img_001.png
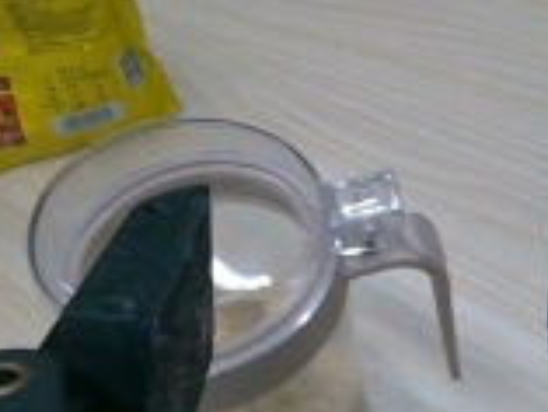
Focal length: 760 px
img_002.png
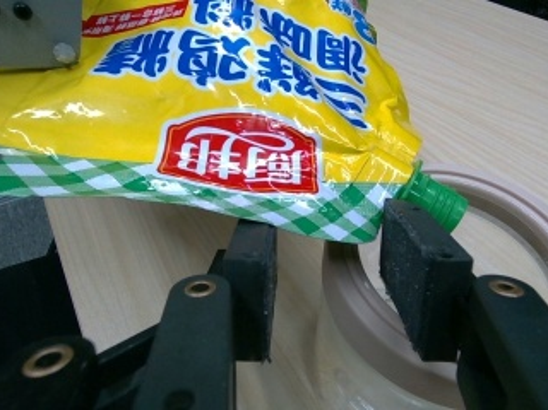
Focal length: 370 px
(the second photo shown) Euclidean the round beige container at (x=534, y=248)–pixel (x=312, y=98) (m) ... 0.09
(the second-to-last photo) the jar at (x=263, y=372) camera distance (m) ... 0.18
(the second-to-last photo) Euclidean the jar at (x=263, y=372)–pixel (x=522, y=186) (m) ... 0.19
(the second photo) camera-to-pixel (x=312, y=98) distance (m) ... 0.11
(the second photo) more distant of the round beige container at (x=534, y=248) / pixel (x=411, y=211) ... round beige container at (x=534, y=248)
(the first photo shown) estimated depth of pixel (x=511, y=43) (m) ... 0.40
